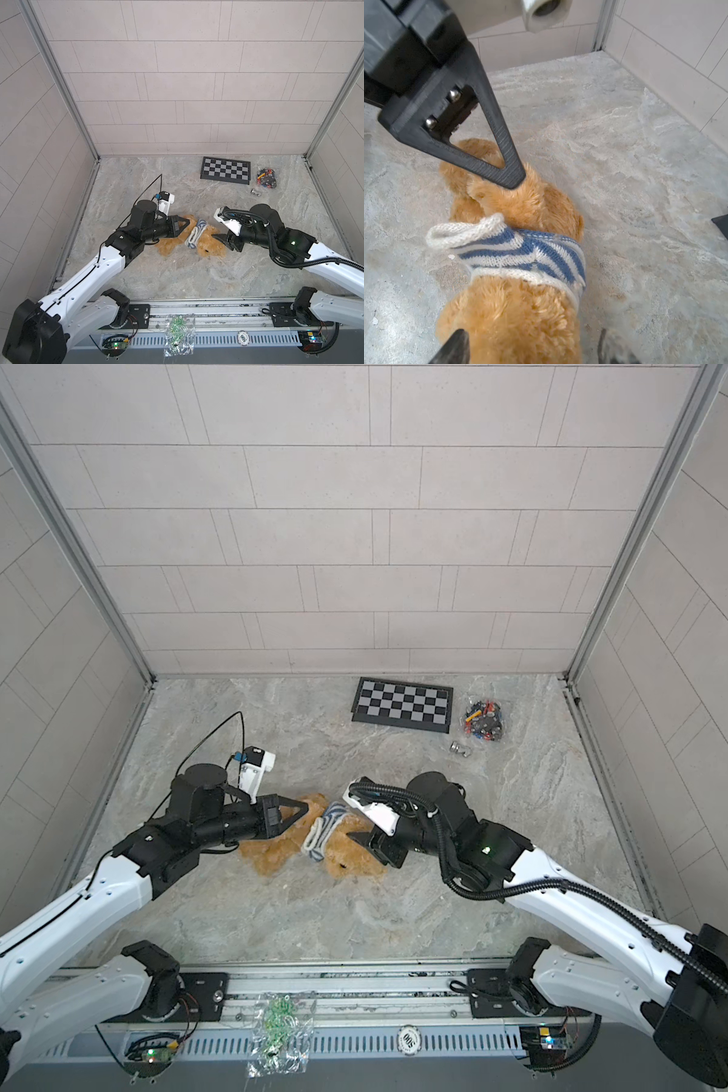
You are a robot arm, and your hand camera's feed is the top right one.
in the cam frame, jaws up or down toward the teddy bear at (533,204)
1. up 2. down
1

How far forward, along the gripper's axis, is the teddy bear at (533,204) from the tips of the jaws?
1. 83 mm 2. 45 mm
1

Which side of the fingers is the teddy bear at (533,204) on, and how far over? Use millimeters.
4 mm right

